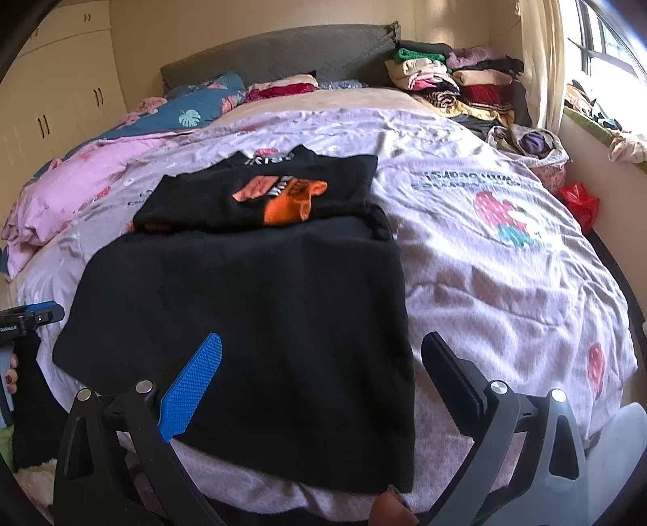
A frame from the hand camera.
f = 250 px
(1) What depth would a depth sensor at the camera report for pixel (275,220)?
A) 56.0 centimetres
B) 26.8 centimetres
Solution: B)
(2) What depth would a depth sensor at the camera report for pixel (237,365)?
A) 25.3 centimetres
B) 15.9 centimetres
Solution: B)
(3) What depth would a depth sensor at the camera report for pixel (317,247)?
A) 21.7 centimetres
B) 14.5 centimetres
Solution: A)
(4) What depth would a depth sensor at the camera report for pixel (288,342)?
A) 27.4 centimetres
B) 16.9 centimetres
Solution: B)
